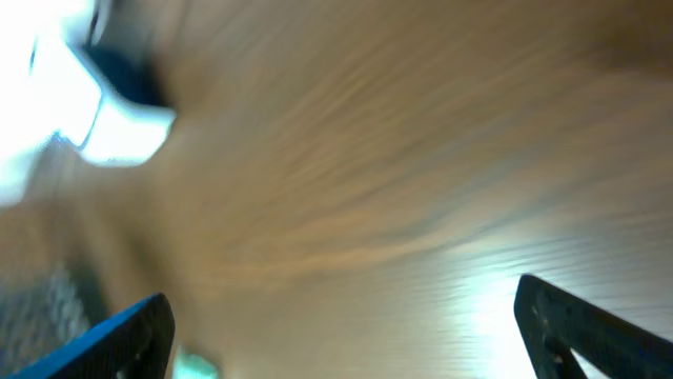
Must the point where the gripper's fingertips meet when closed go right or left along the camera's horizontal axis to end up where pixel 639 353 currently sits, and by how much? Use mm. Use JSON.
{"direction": "right", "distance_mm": 52}

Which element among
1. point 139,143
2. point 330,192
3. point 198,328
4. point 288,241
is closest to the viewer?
point 330,192

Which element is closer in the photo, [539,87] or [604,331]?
[604,331]

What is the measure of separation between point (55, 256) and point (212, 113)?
762 millimetres

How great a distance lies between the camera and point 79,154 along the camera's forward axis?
55.3 cm

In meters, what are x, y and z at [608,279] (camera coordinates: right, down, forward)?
(0.133, 0.044, 0.163)

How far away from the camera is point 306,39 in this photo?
0.237 metres

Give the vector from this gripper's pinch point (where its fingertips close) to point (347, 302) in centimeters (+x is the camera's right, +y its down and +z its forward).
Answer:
(1.1, 5.6, 17.5)

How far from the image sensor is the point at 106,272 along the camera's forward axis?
23.73 inches

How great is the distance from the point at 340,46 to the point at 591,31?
13.4cm

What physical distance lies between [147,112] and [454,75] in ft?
1.014

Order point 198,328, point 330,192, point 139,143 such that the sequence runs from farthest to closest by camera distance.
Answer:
point 198,328, point 139,143, point 330,192

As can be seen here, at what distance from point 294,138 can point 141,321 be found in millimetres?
196

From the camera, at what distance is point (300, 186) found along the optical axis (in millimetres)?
272

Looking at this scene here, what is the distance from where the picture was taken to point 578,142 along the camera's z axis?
158 mm

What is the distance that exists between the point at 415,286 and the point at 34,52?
401 mm

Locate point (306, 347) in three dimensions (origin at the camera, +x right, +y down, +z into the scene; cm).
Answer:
(-2.5, 14.8, 31.4)

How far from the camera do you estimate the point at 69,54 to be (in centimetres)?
32.3

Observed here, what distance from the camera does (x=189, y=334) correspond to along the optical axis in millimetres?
457

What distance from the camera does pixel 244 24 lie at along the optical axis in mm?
269

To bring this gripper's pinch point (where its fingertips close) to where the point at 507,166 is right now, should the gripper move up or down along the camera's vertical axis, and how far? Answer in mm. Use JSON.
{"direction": "up", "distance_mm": 46}

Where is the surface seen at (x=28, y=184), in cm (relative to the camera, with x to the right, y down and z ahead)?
(-71.7, -0.8, 79.6)

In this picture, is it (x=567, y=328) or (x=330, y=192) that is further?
(x=330, y=192)

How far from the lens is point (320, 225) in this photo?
0.268 m

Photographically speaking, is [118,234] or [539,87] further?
[118,234]

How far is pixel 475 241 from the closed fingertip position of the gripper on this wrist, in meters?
0.132

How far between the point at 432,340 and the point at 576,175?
138 millimetres
